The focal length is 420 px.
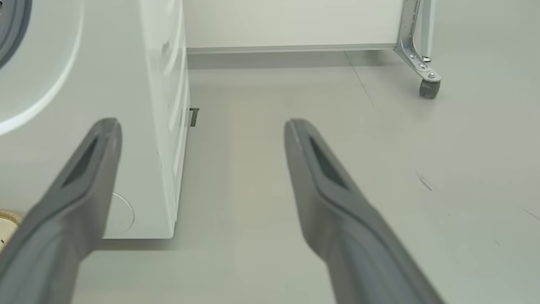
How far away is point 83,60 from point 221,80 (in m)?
0.732

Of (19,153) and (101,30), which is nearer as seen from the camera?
(101,30)

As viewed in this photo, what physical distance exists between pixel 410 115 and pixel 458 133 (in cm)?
10.8

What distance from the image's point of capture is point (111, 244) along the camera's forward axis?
0.670 meters

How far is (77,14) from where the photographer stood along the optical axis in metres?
0.437

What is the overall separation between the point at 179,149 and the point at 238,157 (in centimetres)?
16.4

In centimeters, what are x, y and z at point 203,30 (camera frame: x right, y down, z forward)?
(-17.8, -32.9, 109.1)

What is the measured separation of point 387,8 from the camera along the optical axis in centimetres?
113.3

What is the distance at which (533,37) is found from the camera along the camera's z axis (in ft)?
4.861

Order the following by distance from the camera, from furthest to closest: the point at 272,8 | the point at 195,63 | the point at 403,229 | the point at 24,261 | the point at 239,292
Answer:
the point at 195,63
the point at 272,8
the point at 403,229
the point at 239,292
the point at 24,261

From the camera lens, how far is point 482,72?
1.254 meters

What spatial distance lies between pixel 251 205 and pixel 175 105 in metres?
0.229

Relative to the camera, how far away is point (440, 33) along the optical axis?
4.893 ft

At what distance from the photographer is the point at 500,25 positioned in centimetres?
156.0

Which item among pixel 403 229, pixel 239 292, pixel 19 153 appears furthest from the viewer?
pixel 403 229

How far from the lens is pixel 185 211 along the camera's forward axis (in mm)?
747

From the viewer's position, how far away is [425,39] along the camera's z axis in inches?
47.46

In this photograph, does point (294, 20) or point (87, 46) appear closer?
point (87, 46)

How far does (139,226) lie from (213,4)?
65.8cm

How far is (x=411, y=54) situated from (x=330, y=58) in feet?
0.754

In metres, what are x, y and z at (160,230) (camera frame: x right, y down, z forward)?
(-0.172, 0.123, 0.639)

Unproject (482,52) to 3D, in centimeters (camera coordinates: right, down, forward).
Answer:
(62.3, -30.2, 136.2)

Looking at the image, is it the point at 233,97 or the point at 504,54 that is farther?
the point at 504,54
